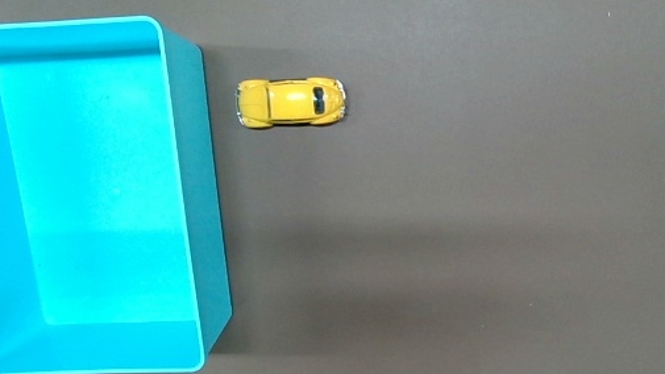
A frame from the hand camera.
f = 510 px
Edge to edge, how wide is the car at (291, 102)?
~4.4 cm
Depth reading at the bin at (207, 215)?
~50.0 cm
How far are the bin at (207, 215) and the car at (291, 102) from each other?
~13.9 cm
